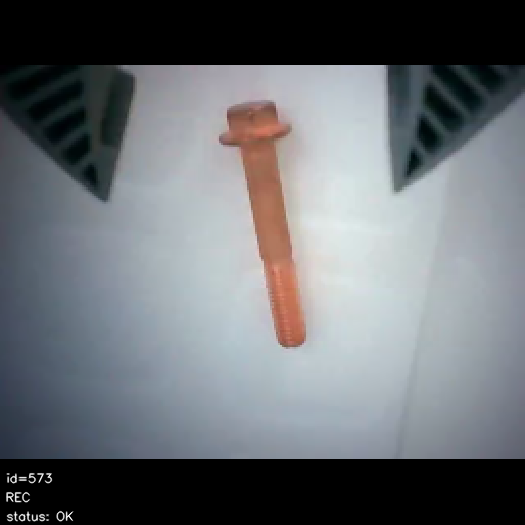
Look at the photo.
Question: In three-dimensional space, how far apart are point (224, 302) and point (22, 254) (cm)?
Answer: 12.3

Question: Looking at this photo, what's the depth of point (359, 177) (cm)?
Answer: 22.9

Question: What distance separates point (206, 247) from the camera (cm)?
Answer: 22.8

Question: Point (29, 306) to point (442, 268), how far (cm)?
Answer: 24.9

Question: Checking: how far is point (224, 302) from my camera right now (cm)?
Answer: 22.6

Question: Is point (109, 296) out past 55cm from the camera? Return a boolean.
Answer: False

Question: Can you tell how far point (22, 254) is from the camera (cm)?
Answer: 22.1

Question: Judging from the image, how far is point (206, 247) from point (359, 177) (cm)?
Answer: 10.3

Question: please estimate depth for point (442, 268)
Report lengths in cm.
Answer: 23.4

